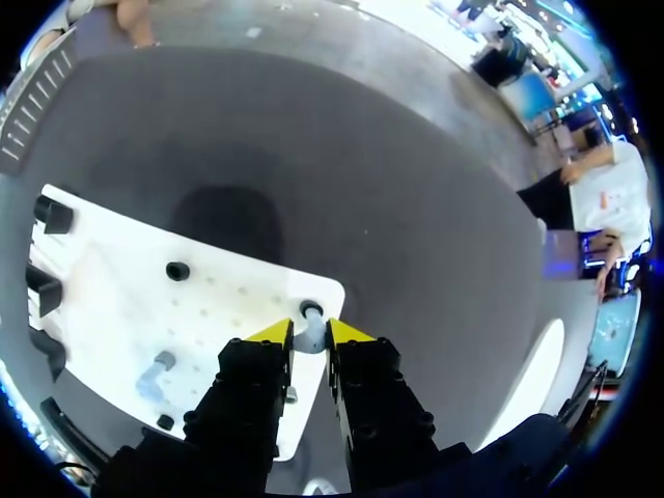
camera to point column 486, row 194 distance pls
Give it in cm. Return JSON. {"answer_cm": 17.7}
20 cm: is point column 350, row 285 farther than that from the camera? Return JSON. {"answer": false}
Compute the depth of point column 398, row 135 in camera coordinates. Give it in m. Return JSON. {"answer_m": 0.158}
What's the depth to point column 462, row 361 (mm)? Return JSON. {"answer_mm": 152}
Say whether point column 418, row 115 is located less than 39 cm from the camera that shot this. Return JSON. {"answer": true}
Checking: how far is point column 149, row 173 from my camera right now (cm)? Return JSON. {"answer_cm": 11.2}
